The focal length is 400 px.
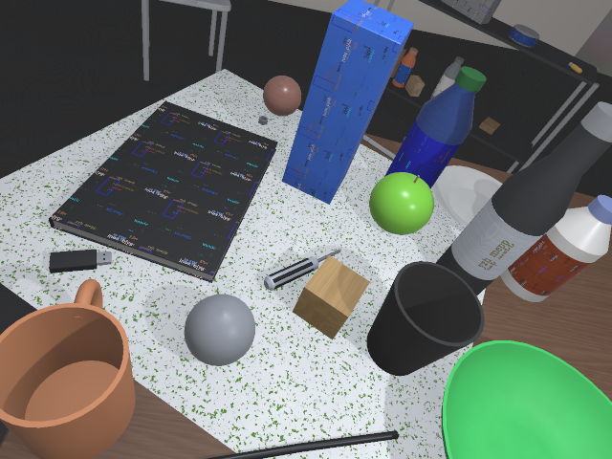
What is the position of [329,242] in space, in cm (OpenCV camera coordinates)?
(2.7, 1.5, 45.8)

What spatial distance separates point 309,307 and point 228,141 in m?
0.26

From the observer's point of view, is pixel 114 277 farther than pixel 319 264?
No

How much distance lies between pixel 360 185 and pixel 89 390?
0.39 metres

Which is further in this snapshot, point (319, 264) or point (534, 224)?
point (319, 264)

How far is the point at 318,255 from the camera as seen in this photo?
44.1 cm

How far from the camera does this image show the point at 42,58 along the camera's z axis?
6.770 ft

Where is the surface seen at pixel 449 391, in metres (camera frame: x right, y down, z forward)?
(0.121, 0.137, 0.335)

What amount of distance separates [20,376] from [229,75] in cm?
51.8

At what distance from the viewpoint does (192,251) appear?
0.38m

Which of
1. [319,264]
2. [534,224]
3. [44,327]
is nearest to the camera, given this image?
[44,327]

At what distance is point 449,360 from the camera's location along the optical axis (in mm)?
397

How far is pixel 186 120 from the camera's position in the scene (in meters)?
0.51

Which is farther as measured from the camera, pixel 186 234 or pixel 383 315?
pixel 186 234

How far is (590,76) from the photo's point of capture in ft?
3.95

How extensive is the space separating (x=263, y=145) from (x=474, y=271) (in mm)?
298

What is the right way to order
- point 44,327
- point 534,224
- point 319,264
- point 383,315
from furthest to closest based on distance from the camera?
1. point 319,264
2. point 534,224
3. point 383,315
4. point 44,327

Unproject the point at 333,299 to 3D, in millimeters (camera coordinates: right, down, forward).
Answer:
(24, 62, 352)

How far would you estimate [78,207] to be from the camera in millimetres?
381

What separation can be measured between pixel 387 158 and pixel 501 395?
0.36 metres

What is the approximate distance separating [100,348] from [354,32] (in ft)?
1.10

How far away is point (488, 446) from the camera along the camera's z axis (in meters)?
0.34

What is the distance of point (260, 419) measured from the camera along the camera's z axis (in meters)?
0.31
